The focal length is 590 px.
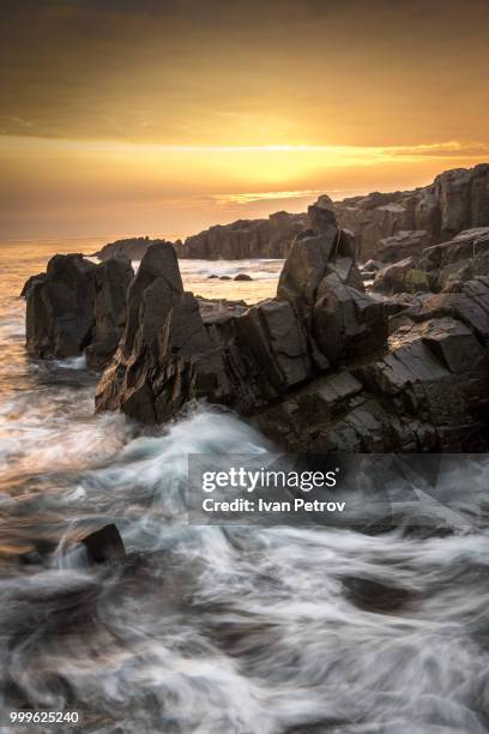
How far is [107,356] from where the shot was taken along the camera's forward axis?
2602cm

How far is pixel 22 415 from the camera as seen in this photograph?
64.7 feet

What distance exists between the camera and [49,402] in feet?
69.4

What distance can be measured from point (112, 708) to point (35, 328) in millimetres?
24540

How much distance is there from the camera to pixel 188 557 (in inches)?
418

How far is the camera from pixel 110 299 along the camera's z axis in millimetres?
26609

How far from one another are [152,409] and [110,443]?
4.73 feet

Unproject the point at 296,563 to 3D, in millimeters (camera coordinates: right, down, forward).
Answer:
(923, 3469, 10523)

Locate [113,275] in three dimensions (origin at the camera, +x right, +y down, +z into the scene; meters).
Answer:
(-5.94, -4.15, 26.91)

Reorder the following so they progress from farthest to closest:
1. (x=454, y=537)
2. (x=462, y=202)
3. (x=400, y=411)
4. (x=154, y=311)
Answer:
1. (x=462, y=202)
2. (x=154, y=311)
3. (x=400, y=411)
4. (x=454, y=537)

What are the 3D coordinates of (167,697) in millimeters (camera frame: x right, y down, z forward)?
(-925, 3952, 7113)

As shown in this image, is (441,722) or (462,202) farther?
(462,202)

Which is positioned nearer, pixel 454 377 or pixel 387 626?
pixel 387 626

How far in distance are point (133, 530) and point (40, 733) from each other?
5181mm

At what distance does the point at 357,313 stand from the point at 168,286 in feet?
21.0

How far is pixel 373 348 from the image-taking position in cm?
1521

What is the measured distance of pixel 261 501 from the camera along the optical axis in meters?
12.7

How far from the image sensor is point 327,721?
6.77 meters

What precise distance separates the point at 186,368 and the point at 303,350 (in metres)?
3.13

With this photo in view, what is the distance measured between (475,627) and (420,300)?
1570cm

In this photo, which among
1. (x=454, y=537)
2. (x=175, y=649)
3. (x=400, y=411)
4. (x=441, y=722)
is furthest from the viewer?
(x=400, y=411)

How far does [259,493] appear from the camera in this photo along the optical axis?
42.6 feet

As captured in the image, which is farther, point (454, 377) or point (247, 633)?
point (454, 377)
